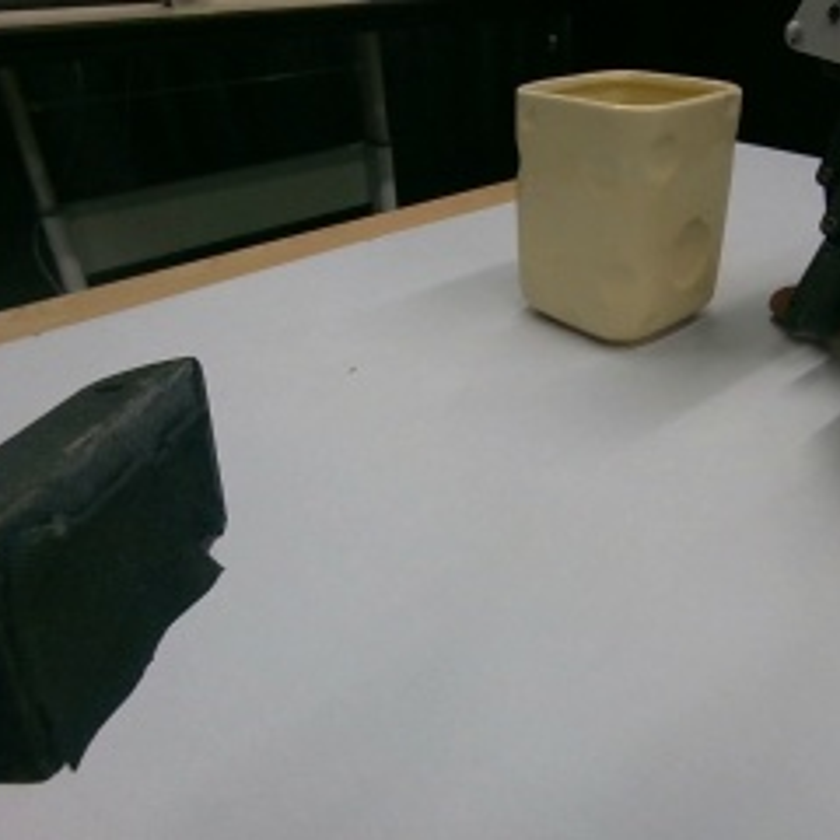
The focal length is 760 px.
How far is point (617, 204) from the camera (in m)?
0.321
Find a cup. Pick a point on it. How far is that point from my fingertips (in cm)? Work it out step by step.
Where the fingertips would meet: pixel (594, 463), depth: about 11.2 cm
Cup: pixel (624, 131), depth: about 30.6 cm
Ahead = object depth - fingertip depth = 30.6 - 11.2 = 19.4 cm
Right of the fingertips: about 3.1 cm
Down from the fingertips: about -12.3 cm
Straight-line distance = sqrt(ahead^2 + right^2 + down^2) = sqrt(19.4^2 + 3.1^2 + (-12.3)^2) = 23.2 cm
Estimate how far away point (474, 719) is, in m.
0.189
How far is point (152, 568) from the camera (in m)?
0.075
